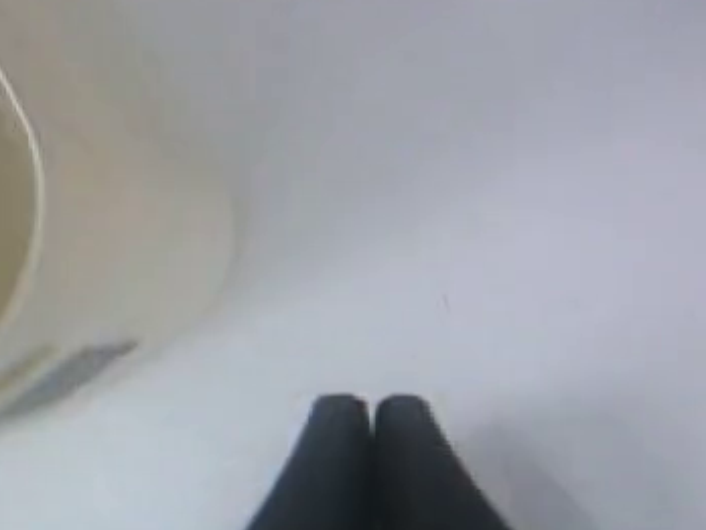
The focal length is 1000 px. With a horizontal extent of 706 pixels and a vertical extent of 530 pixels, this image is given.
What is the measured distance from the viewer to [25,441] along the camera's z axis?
42.7 centimetres

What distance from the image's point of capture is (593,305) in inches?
14.86

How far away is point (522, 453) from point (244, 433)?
111 millimetres

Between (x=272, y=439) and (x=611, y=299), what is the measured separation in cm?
14.3

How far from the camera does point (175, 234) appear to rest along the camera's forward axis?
36.4 centimetres

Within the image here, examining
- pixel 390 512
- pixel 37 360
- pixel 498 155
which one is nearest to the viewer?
pixel 390 512

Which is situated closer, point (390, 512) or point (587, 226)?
point (390, 512)

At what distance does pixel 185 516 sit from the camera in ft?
1.328

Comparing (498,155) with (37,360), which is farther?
(498,155)

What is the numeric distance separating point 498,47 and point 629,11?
52mm

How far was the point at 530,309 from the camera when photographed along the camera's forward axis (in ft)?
1.255

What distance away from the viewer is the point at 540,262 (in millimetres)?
384

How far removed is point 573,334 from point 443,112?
10.2 cm

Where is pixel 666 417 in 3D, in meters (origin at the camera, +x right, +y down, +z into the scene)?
(0.114, 0.055, 0.366)

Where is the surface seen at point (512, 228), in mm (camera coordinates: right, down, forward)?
(62, -14, 388)

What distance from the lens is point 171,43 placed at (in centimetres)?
43.8

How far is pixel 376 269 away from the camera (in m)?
0.399

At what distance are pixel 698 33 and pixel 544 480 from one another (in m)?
0.179

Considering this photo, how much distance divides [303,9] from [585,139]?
0.131m

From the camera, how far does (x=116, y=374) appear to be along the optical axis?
1.381 feet

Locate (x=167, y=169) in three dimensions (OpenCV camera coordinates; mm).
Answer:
(-74, -38, 398)

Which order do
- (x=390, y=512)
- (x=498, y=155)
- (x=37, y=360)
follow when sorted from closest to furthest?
(x=390, y=512), (x=37, y=360), (x=498, y=155)

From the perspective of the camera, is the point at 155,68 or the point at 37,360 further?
the point at 155,68
